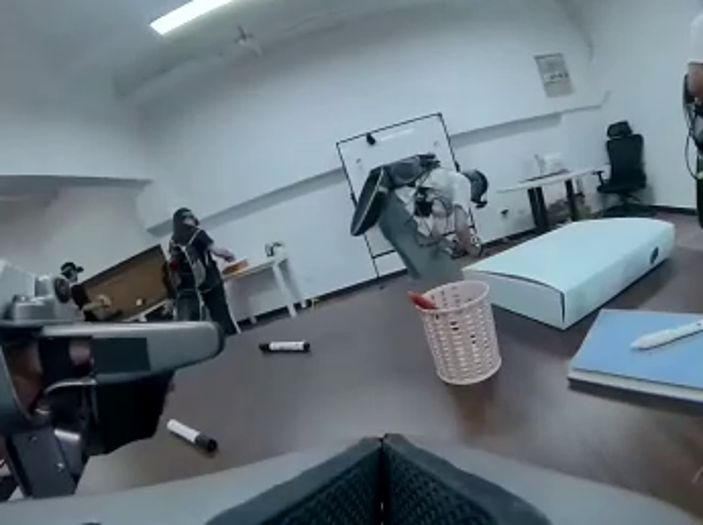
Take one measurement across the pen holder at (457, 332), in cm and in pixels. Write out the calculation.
Actual size ≈ 7.8 cm
Opposite edges: (427, 343), (494, 323)
Size in the image = √((494 − 427)² + (343 − 323)²) = 70 px
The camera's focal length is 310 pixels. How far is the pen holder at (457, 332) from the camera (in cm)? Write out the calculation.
Distance = focal length × actual size ÷ size in the image = 310 × 7.8 ÷ 70 = 34.5 cm
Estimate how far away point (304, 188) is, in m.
3.378
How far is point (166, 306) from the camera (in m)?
3.238
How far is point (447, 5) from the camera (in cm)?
288.2
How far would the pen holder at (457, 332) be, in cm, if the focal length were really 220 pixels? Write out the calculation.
Distance = focal length × actual size ÷ size in the image = 220 × 7.8 ÷ 70 = 24.5 cm
